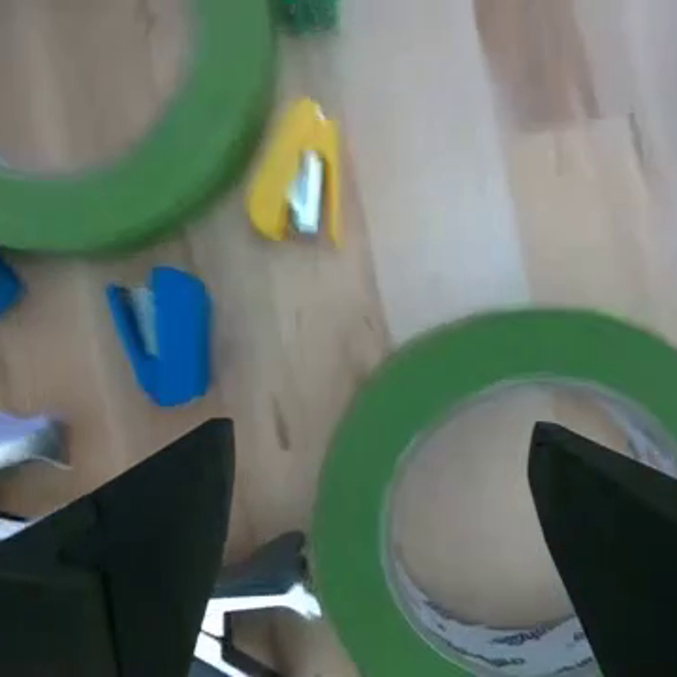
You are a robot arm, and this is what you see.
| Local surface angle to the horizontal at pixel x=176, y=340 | 2° |
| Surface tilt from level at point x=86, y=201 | 1° |
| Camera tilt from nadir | 3° |
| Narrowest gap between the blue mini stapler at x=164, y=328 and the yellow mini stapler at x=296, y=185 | 2.1 centimetres |
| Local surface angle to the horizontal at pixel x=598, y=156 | 0° |
